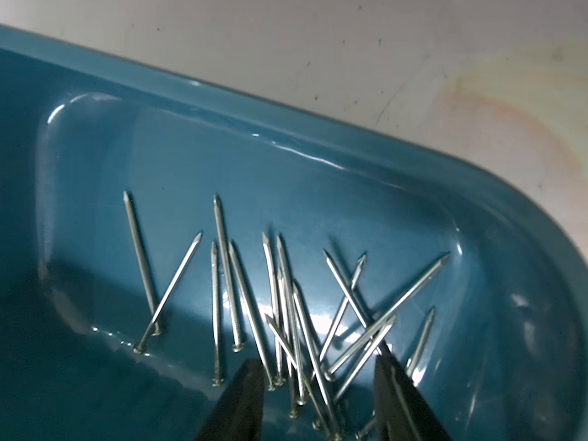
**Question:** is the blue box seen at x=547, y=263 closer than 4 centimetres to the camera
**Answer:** no

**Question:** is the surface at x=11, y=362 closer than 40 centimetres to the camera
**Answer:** yes

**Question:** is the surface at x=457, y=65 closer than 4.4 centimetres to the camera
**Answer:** no

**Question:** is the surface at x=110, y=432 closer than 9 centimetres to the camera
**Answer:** no

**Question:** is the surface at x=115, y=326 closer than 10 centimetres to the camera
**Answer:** no

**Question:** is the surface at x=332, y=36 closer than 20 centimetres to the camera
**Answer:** yes

